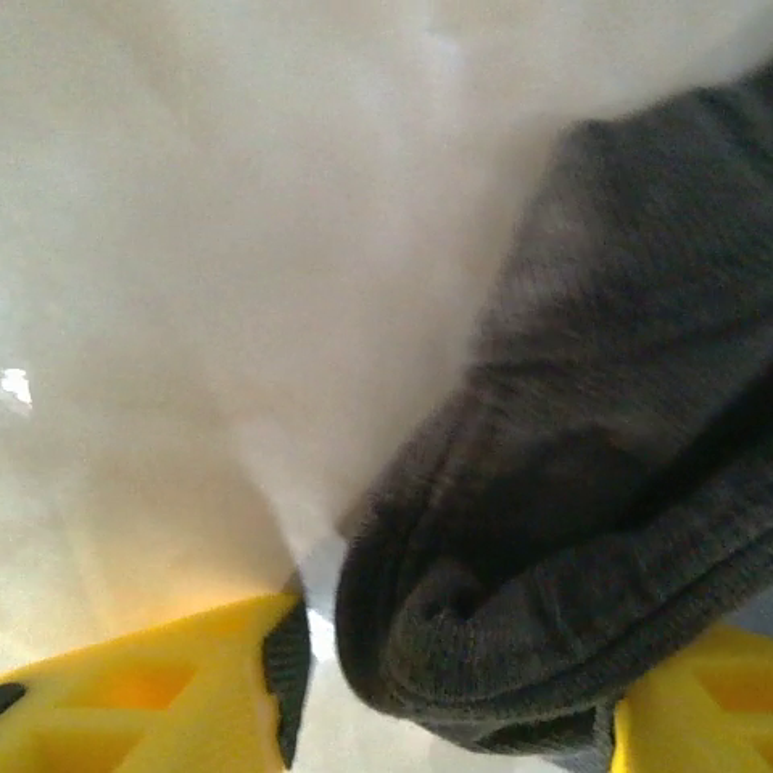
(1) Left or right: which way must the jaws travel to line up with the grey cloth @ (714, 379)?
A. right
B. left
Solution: A. right
